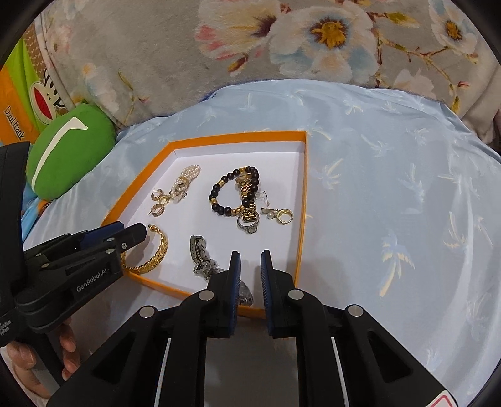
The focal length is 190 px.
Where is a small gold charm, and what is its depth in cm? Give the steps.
Location: (281, 215)
Edges: (266, 216), (293, 217)
Apparent span = √((293 − 266)² + (217 − 216)²) = 27 px
Actual span ≈ 2.5 cm
Depth = focal length × actual span ÷ apparent span = 190 × 2.5 ÷ 27 = 17.6 cm
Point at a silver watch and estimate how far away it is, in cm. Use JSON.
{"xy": [202, 261], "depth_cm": 15.3}
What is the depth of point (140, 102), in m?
0.40
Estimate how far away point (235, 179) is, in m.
0.22
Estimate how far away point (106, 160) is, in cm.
36.4
